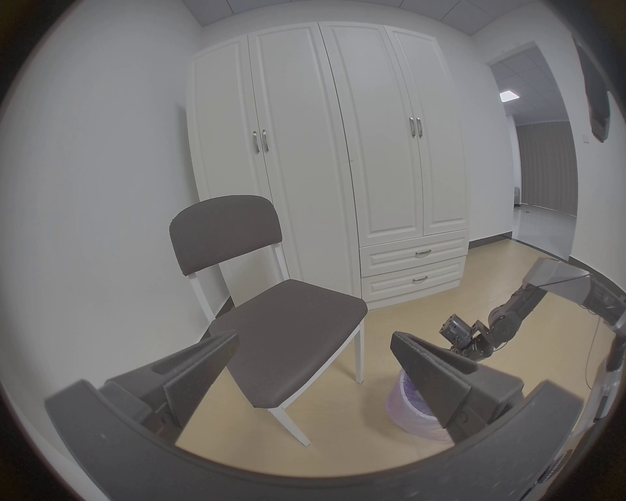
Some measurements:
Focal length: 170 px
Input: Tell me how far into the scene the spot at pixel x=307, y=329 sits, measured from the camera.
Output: ~0.404 meters
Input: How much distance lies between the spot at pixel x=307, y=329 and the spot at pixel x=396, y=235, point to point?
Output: ~0.725 meters
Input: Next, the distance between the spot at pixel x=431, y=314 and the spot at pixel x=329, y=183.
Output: ~0.961 meters
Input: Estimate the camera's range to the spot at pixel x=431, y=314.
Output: ~0.853 meters
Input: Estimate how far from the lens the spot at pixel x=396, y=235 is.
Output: ~0.866 meters
